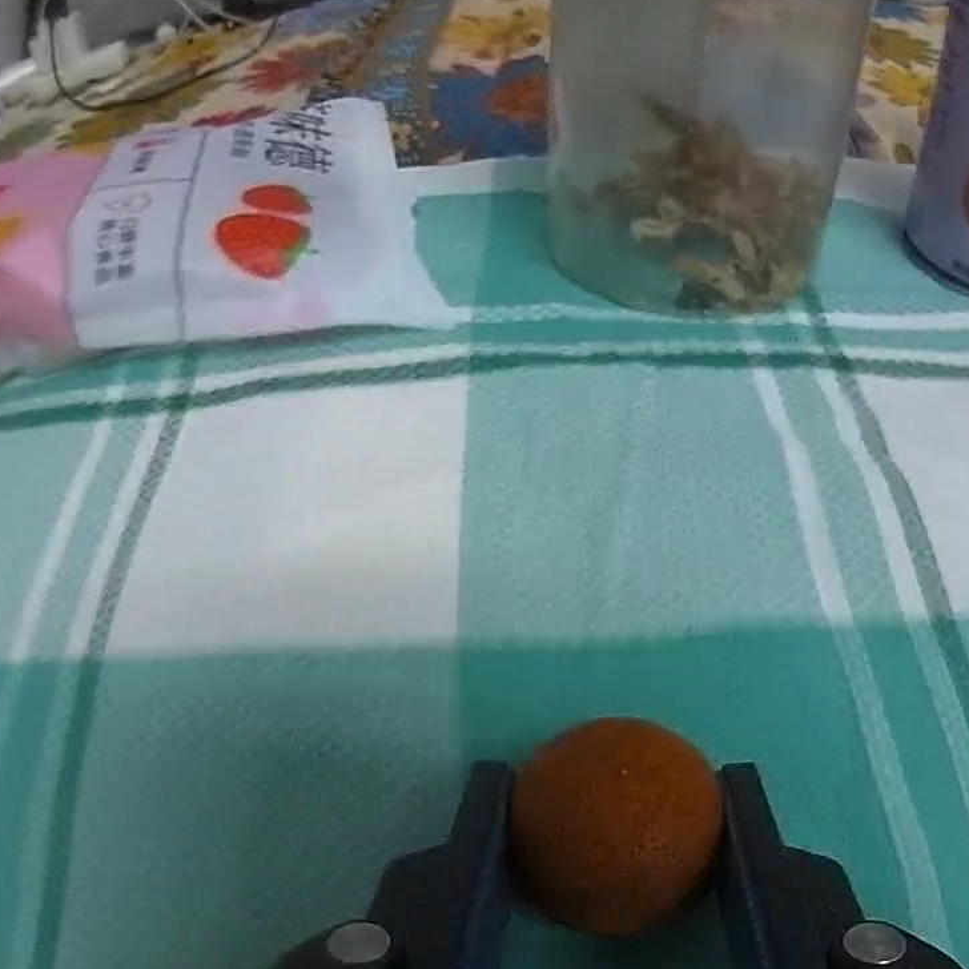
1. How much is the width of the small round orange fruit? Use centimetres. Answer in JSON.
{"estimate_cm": 2.8}
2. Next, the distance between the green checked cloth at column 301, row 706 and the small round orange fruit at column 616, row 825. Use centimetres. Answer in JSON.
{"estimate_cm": 7.2}
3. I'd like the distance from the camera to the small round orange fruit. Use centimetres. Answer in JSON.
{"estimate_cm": 9.9}
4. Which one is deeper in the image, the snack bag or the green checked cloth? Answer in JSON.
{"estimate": "snack bag"}
